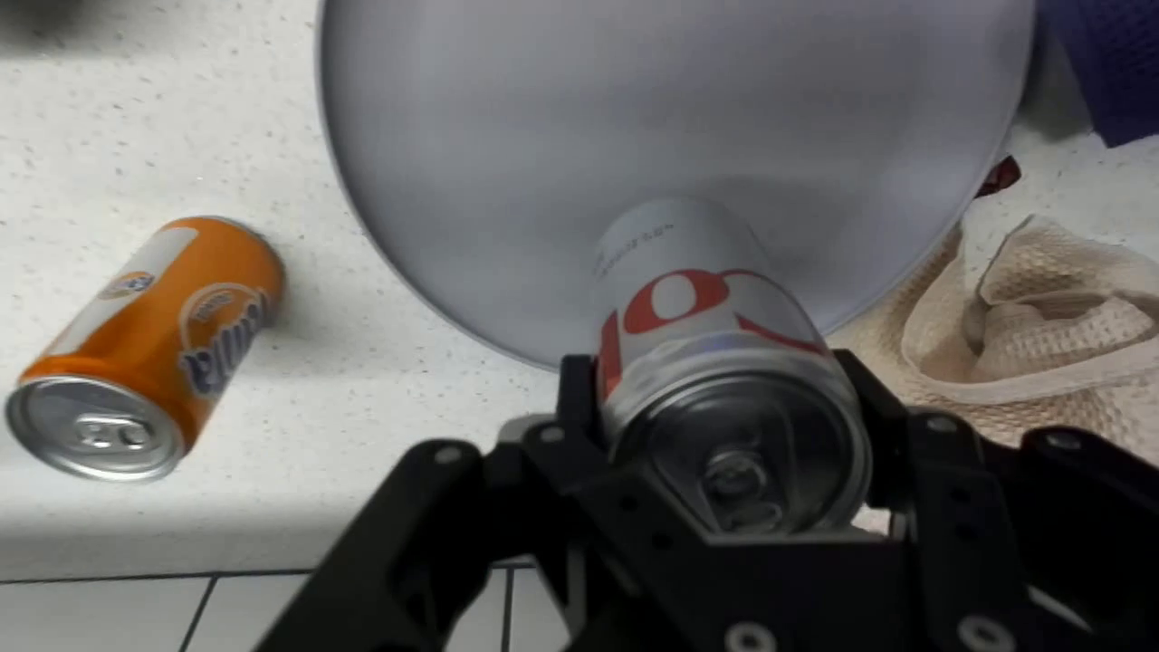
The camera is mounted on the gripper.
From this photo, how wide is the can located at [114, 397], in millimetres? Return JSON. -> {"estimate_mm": 57}
